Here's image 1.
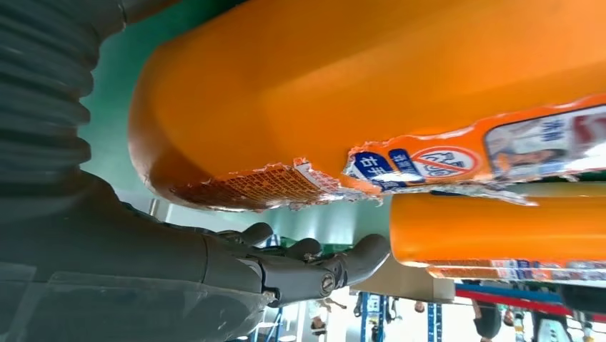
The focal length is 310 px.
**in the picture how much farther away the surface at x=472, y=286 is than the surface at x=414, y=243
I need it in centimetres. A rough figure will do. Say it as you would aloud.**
two hundred eight centimetres

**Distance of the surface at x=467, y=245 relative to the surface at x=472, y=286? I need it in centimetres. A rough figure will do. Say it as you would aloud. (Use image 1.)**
two hundred fifty-four centimetres

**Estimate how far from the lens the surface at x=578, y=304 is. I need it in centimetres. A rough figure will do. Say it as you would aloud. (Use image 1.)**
seventy centimetres

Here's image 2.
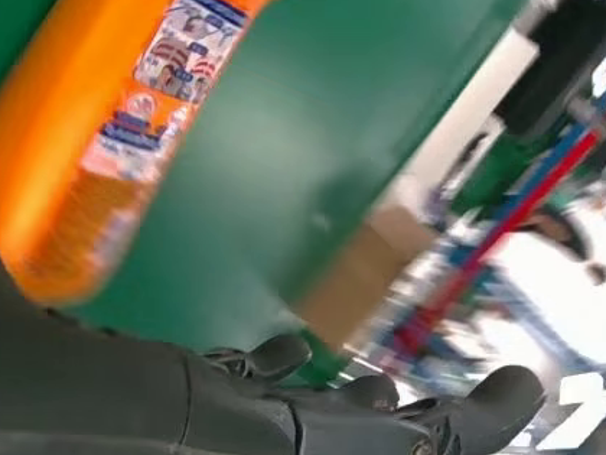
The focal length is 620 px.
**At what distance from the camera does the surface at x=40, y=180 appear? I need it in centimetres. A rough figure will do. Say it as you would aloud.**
thirty centimetres

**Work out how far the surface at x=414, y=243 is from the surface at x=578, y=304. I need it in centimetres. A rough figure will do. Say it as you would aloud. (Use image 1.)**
seventy-three centimetres

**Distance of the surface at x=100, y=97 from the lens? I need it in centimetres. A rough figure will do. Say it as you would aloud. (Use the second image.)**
twenty-nine centimetres

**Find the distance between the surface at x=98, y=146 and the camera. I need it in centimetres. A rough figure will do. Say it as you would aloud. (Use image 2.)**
thirty centimetres

